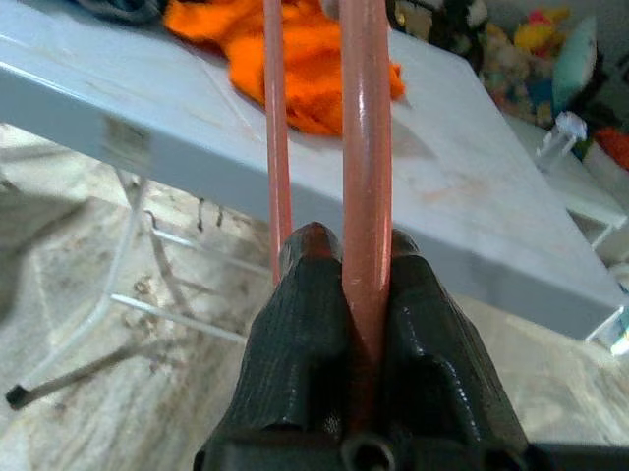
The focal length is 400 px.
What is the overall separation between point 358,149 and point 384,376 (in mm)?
37

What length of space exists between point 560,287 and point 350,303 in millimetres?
266

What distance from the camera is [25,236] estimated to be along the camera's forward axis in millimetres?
1008

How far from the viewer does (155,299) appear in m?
0.99

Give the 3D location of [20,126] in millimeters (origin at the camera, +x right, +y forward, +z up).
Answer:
(-185, 249, 67)

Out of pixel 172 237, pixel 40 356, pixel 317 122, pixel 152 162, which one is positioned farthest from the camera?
pixel 172 237

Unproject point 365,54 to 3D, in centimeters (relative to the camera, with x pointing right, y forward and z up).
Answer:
(0.9, 6.8, 3.0)

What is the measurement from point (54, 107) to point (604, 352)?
1.75 metres

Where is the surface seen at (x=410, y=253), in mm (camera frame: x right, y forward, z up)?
(18, 75, -4)

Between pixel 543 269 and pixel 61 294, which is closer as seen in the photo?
pixel 543 269

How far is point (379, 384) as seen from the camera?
0.209 ft

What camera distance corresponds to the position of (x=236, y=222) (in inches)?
50.51

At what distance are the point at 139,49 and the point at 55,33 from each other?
57 mm

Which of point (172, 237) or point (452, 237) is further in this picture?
point (172, 237)

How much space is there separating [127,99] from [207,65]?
107mm

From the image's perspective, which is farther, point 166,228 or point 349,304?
point 166,228

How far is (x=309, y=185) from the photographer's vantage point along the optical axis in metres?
0.25

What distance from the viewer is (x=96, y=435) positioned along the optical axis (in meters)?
0.76

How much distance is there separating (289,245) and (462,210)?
0.25 m

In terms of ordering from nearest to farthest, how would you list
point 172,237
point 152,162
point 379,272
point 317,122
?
point 379,272 → point 152,162 → point 317,122 → point 172,237

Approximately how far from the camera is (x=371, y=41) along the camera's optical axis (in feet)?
0.22

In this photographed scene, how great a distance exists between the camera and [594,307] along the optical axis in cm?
27.4

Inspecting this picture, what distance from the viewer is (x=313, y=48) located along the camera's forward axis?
0.29 meters
